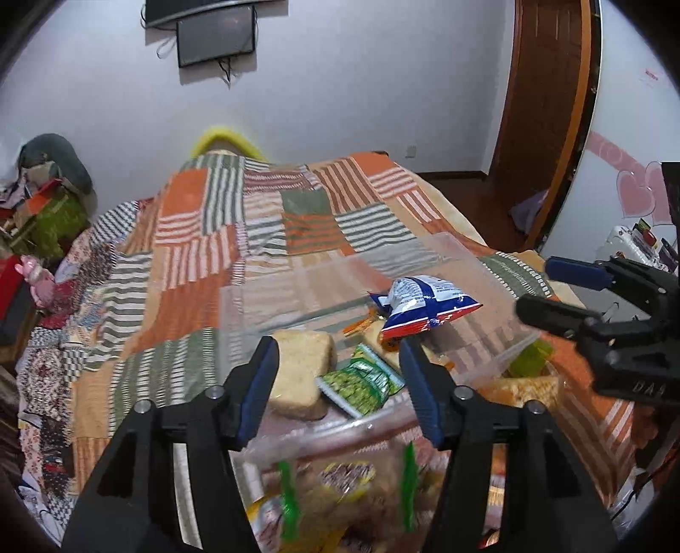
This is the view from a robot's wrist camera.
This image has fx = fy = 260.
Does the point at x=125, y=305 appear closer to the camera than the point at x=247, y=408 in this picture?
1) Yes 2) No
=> 2
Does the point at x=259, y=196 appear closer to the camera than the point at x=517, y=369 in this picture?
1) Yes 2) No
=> 2
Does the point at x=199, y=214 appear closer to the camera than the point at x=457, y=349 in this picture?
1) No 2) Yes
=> 1
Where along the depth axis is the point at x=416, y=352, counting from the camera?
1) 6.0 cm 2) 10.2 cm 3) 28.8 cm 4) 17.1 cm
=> 2
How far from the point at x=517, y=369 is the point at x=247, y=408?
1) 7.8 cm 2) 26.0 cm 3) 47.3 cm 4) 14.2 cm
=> 2
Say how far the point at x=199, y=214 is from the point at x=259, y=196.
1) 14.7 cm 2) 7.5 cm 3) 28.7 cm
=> 1
